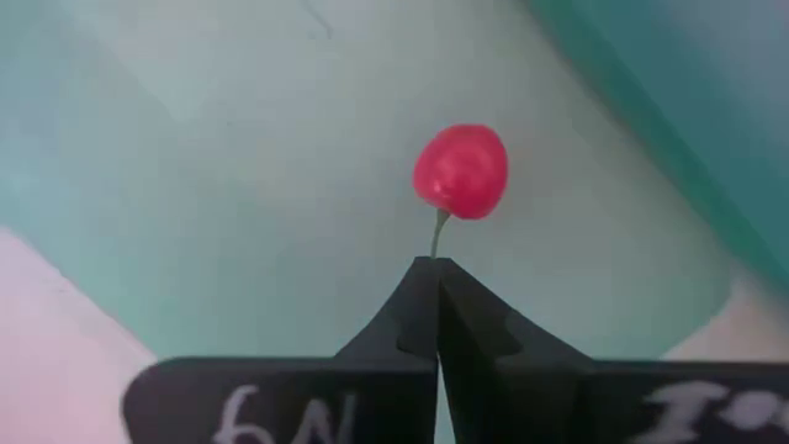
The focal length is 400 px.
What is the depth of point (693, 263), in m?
0.12
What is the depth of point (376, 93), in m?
0.12
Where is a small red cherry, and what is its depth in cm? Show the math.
Position in the image: (461, 162)
Opposite edges: (427, 144), (481, 217)
Size in pixels = √((481 - 427)² + (217 - 144)²) = 91 px
Real size ≈ 2.6 cm
Depth = focal length × real size / size in pixels = 400 × 2.6 / 91 = 11.4 cm
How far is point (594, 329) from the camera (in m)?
0.13
